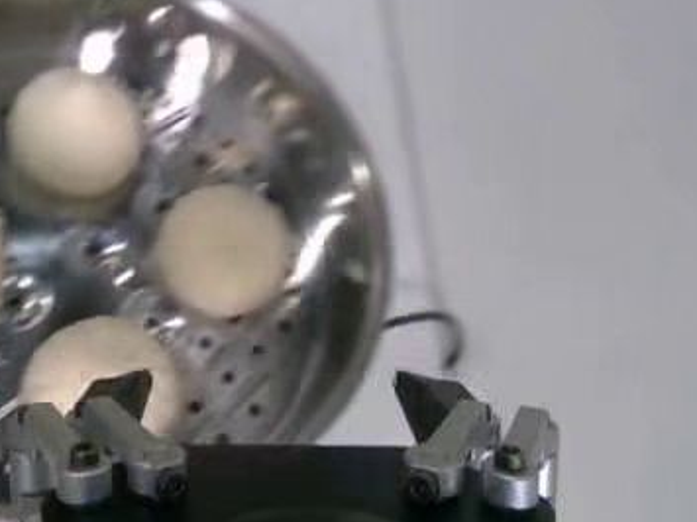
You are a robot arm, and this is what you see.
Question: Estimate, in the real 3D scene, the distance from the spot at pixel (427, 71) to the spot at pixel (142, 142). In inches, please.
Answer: 16.8 in

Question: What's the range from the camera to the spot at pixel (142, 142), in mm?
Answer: 385 mm

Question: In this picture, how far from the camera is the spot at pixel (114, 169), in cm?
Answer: 34.4 cm

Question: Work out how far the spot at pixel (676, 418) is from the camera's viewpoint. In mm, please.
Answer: 653 mm

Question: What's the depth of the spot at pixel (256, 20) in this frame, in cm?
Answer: 37.3 cm

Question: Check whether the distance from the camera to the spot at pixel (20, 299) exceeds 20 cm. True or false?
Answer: true

